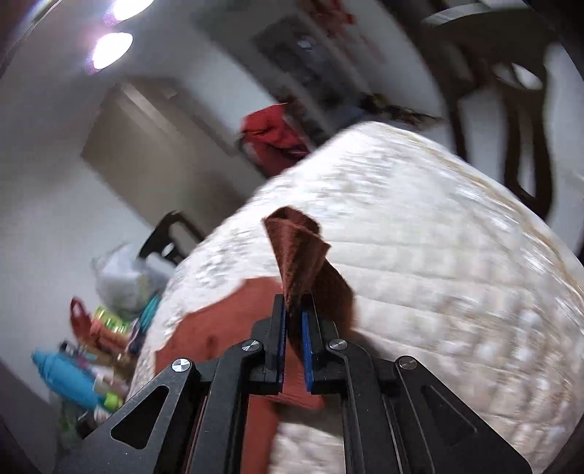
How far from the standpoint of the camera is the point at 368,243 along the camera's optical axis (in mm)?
239

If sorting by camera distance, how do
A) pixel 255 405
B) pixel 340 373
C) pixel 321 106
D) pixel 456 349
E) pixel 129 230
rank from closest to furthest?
1. pixel 340 373
2. pixel 456 349
3. pixel 255 405
4. pixel 129 230
5. pixel 321 106

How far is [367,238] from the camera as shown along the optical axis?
0.798 ft

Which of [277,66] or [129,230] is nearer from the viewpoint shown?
[129,230]

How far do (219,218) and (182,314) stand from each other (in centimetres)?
85.2

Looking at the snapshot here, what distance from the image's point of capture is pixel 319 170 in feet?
1.51

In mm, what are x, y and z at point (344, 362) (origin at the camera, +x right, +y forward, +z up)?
(18, 67, -40)

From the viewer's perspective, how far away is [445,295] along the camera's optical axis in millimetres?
141

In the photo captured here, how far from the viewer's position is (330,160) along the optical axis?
462 mm

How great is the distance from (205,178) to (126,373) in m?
1.00

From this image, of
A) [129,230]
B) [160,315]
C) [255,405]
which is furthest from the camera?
[129,230]

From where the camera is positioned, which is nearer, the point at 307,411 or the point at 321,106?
the point at 307,411

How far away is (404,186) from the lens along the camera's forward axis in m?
0.25

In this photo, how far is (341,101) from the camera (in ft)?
10.01

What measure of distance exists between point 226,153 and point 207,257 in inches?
39.81

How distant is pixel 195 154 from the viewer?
3.401 ft

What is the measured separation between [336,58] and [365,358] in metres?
3.54

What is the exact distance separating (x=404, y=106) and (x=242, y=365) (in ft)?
9.54

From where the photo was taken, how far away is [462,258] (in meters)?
0.15

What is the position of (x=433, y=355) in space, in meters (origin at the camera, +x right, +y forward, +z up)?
(0.100, 0.120, -0.078)

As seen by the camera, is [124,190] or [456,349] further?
[124,190]

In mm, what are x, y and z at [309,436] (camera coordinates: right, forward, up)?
(16, 133, -156)

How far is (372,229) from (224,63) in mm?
1990
